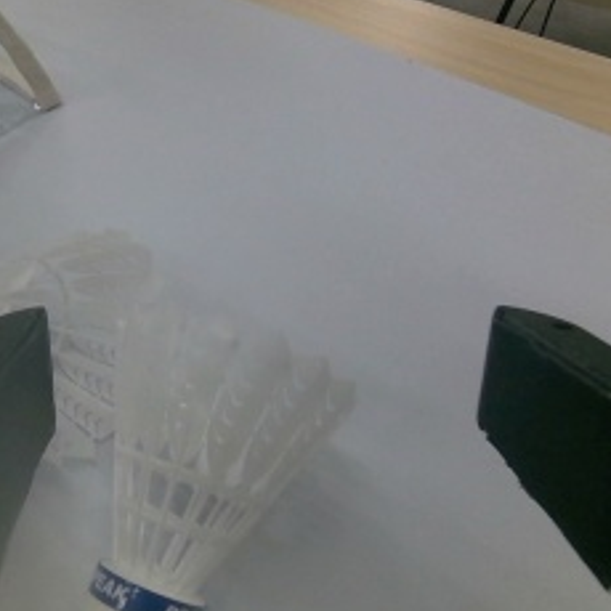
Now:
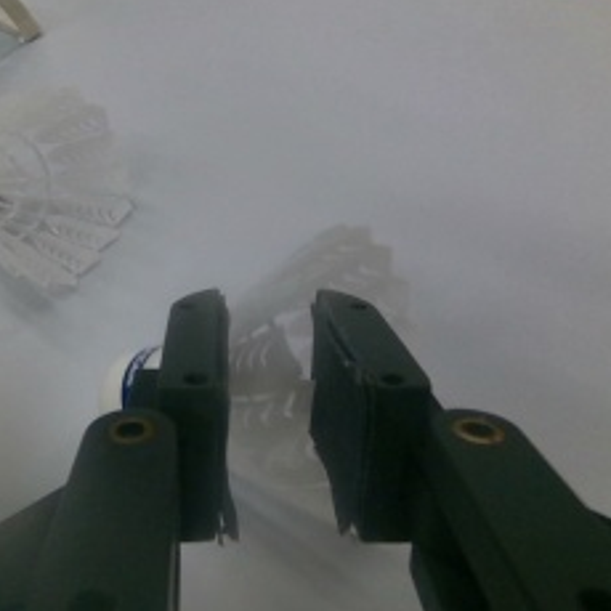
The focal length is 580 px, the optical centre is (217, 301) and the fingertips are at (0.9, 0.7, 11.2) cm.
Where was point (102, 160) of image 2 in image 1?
[133, 298]
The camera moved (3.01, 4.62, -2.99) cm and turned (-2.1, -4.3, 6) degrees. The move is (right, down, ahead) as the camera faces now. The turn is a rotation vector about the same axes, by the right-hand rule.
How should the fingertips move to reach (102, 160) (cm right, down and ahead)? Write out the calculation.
Match in image 1: (133, 298)
Lens distortion: small
Corrected for the turn = (133, 298) rotated by (2.1, 4.3, -6) degrees = (176, 283)
Parallax in y = 283 - 160 = 123 px
Pixels from centre = 283 - 301 = -18 px
Depth = (focal length · move down - pixels from centre · move ahead) / parallax = (580 · 4.62 - (-18) · (-2.99)) / 123 = (2679.6 - 53.82) / 123 = 2625.78 / 123 = 21.3 cm
Right of the camera = (x - centre x) · depth / focal length = (102 - 217) · 21.3 / 580 = -4.2 cm
Down from the camera = (y - centre y) · depth / focal length = (160 - 301) · 21.3 / 580 = -5.2 cm
Offset = (right, down, depth) - fingertips = (-4.2, -5.2, 21.3) - (0.9, 0.7, 11.2) = (-5.1, -5.9, 10.1) cm
Between the fingers? no
